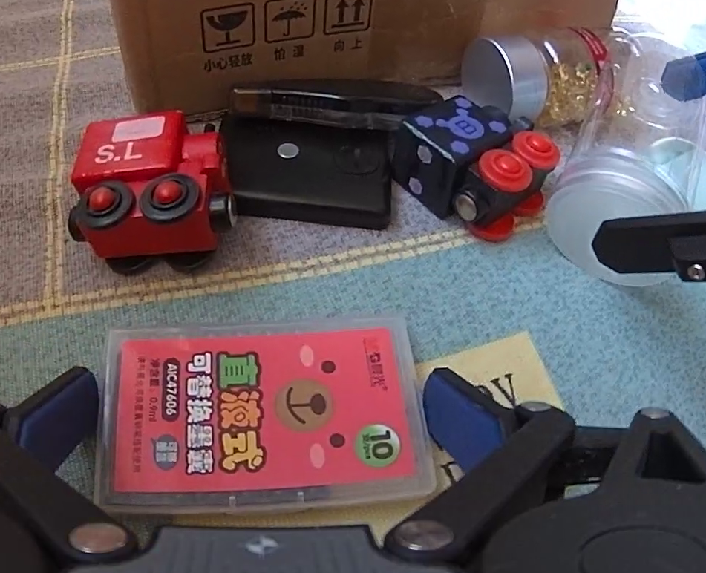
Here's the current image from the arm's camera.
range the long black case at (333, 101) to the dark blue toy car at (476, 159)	0.057 m
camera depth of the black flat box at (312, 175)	0.196 m
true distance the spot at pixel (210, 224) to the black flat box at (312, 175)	0.049 m
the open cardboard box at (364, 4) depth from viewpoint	0.197 m
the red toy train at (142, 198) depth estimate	0.153 m
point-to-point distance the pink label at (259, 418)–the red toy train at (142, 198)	0.072 m
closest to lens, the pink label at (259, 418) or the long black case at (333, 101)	The pink label
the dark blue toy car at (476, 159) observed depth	0.187 m
